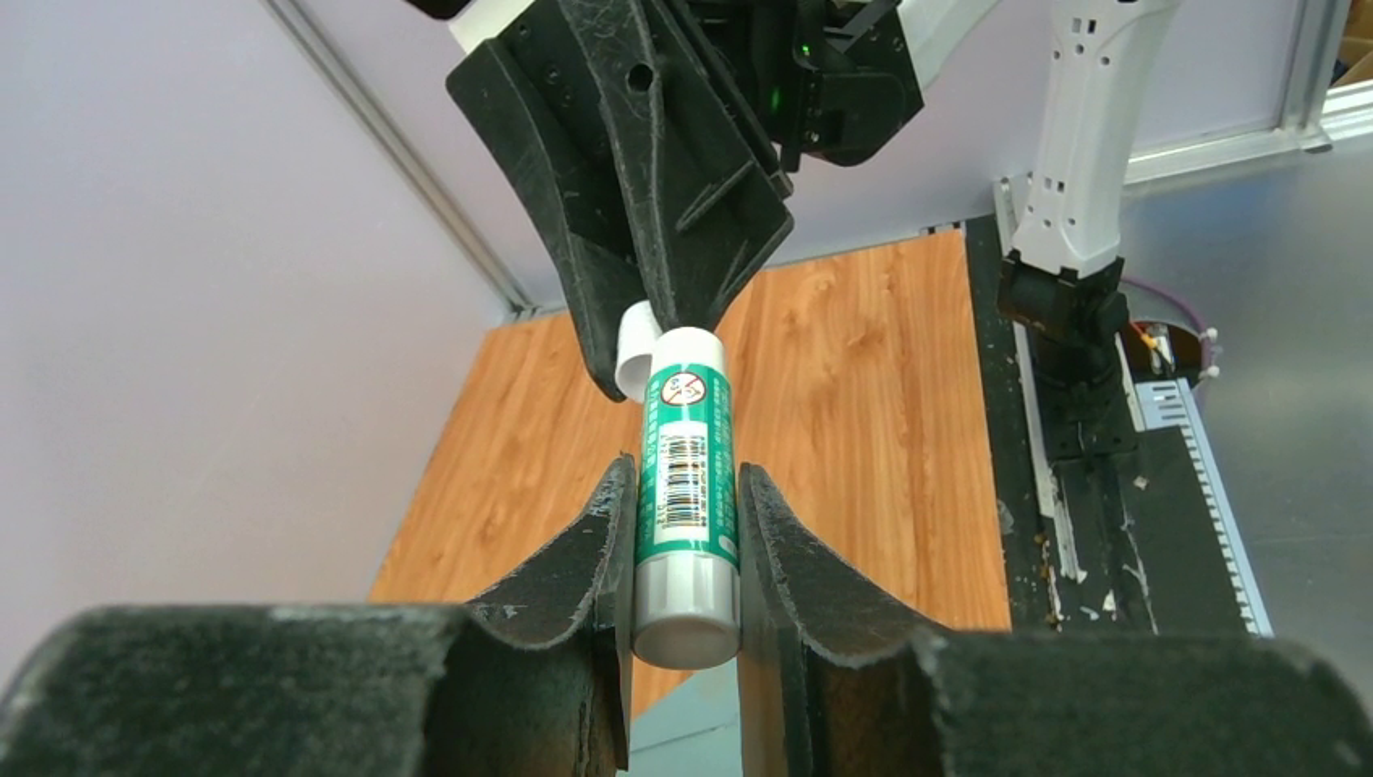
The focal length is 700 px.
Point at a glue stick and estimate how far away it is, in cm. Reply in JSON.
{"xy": [688, 533], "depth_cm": 10.4}
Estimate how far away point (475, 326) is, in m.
1.077
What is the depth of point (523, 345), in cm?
103.2
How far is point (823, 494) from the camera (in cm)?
67.2
